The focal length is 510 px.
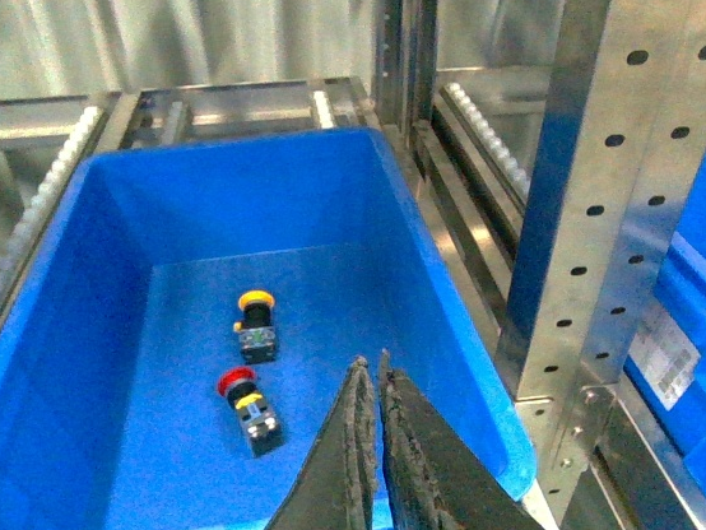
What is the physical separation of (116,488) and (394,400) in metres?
0.43

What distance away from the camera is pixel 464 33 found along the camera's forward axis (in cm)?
105.0

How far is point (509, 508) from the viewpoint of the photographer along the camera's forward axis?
65 millimetres

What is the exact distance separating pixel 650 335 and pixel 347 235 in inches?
14.11

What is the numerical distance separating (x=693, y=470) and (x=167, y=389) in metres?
0.48

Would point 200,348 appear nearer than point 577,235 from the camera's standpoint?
No

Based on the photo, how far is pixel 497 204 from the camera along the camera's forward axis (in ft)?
2.47

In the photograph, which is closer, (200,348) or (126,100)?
(200,348)

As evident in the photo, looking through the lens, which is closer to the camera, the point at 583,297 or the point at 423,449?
the point at 423,449

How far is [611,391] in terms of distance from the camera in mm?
461

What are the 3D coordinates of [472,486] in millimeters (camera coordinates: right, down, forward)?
(16, 30, 68)

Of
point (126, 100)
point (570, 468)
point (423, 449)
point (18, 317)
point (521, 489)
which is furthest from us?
point (126, 100)

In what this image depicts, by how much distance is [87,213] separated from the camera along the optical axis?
1.707ft

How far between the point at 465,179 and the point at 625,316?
1.613 ft

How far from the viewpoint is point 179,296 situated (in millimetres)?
623

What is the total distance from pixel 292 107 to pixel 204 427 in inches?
27.83

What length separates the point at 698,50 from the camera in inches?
10.98

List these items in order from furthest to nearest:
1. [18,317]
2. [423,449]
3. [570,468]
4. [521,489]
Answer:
[570,468] → [18,317] → [521,489] → [423,449]

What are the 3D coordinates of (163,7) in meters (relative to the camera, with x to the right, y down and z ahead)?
(-0.361, -0.492, 0.951)

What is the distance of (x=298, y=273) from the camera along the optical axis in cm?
65.3

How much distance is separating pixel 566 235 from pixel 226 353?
1.210 ft

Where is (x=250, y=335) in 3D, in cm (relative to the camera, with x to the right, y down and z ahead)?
(-10.9, 7.5, 53.2)

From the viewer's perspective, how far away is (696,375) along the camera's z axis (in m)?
0.41
